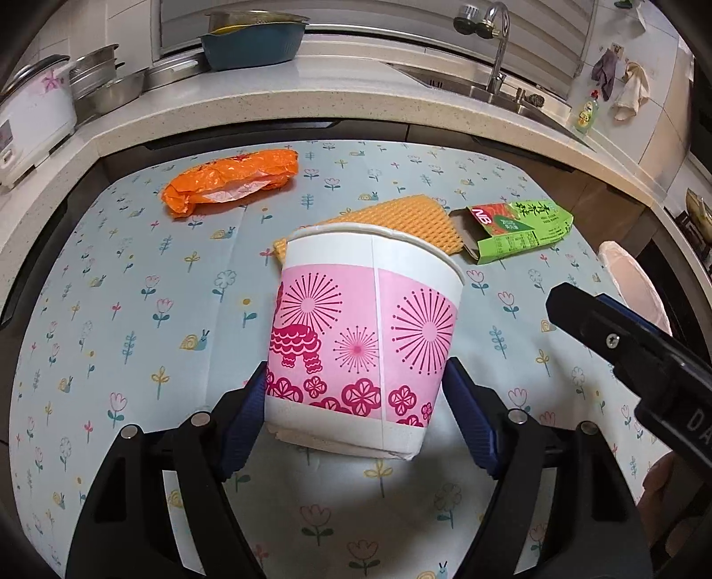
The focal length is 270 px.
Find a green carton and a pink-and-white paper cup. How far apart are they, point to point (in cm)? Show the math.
Green carton: pixel (493, 232), depth ≈ 20.8 cm
Pink-and-white paper cup: pixel (369, 298), depth ≈ 10.2 cm
Offset in the image plane ≈ 12.2 cm
Depth offset = 20.8 - 10.2 = 10.6 cm
Straight-line distance = sqrt(offset in the image plane^2 + depth offset^2) = sqrt(12.2^2 + 10.6^2) = 16.2 cm
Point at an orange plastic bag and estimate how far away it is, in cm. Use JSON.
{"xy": [233, 177], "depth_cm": 20.8}
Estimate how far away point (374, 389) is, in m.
0.093
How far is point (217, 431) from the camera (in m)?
0.069
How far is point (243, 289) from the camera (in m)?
0.175
